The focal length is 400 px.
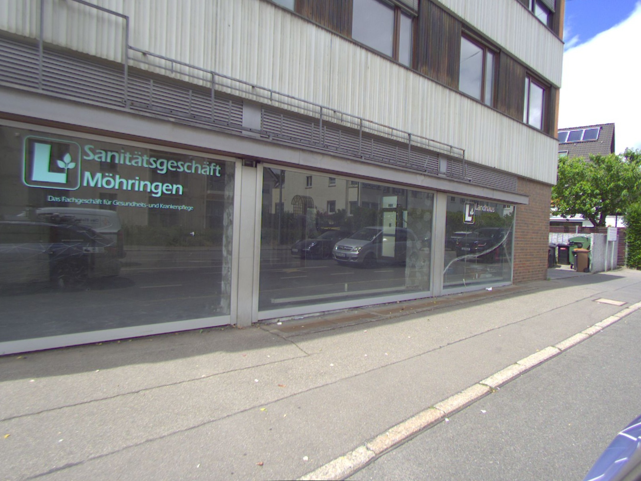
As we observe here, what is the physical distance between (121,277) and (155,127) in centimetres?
563

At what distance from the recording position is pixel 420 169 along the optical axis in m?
8.31

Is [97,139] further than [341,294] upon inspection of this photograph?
No

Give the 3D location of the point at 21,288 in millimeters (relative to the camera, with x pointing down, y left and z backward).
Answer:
(831, 5398, -7070)

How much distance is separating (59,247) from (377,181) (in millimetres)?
12008

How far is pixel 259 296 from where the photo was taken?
6.75 metres

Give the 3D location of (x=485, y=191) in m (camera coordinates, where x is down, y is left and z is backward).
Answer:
(-1.11, -3.90, -9.45)

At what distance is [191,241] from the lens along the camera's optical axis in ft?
35.7

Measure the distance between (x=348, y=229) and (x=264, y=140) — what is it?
579 inches

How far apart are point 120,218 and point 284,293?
449cm

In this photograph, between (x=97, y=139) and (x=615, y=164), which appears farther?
(x=615, y=164)

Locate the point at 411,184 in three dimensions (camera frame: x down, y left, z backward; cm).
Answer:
(-109, -185, -811)

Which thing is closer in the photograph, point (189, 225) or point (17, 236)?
point (17, 236)

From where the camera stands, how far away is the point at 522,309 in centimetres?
788

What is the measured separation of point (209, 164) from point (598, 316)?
7.47m

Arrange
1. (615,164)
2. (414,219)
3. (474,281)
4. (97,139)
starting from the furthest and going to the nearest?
(615,164) > (474,281) > (414,219) > (97,139)

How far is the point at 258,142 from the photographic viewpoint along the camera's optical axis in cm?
535

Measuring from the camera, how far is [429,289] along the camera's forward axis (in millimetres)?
8755

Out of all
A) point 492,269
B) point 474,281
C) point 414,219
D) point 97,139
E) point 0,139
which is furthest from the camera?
point 492,269

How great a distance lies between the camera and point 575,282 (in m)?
12.1

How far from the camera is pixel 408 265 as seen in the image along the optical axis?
9289mm

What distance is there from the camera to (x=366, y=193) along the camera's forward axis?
62.5ft

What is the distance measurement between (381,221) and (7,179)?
46.6ft
